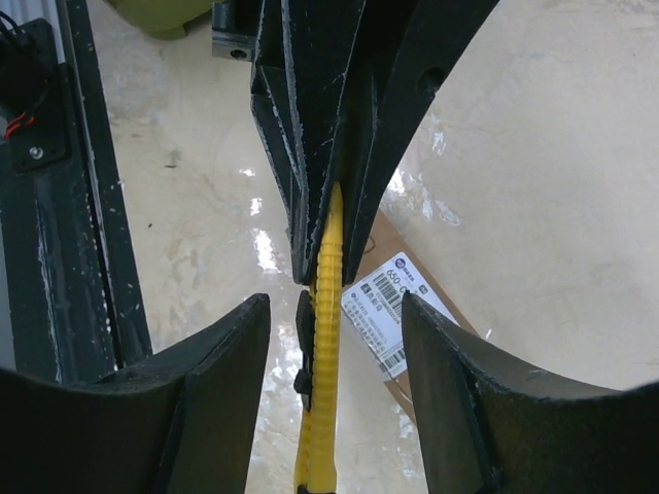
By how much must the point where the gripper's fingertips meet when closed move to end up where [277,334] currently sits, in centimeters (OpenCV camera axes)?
(-5.8, 6.2, 24.9)

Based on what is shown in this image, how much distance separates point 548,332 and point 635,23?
12.64 inches

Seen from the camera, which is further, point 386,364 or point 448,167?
point 448,167

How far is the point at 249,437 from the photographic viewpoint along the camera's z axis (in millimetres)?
120

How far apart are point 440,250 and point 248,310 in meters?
0.293

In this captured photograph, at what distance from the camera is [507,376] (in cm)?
7.3

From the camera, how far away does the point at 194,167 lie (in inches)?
17.55

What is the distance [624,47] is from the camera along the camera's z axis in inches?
15.57

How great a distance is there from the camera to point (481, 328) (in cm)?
36.9

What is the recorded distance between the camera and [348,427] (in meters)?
0.372

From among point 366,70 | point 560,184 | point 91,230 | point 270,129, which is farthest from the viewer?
point 91,230

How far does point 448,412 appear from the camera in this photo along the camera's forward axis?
0.285 feet

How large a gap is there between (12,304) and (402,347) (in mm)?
428

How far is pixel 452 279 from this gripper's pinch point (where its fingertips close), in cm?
25.6

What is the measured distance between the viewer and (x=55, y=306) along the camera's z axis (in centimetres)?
43.4

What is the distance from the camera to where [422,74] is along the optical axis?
0.112 m

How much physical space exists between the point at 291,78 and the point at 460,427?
93 mm

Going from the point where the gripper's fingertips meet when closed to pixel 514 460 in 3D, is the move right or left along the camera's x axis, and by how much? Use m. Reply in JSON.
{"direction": "right", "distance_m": 0.028}

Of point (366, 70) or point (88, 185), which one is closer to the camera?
point (366, 70)

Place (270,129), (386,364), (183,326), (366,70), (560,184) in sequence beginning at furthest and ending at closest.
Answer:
(183,326)
(560,184)
(386,364)
(270,129)
(366,70)

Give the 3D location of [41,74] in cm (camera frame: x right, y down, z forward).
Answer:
(-35.0, -21.2, 47.4)

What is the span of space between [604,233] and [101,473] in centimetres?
42.1

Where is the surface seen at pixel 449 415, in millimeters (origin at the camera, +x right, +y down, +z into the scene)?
(24, 35, 86)

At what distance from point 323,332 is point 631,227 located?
0.359 m

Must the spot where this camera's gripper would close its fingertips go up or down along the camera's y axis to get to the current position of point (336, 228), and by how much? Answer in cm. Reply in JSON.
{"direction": "up", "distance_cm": 2.6}

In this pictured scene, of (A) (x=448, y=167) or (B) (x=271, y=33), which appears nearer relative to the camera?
(B) (x=271, y=33)

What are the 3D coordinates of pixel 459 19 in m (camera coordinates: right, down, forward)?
(0.031, -0.059, 0.101)
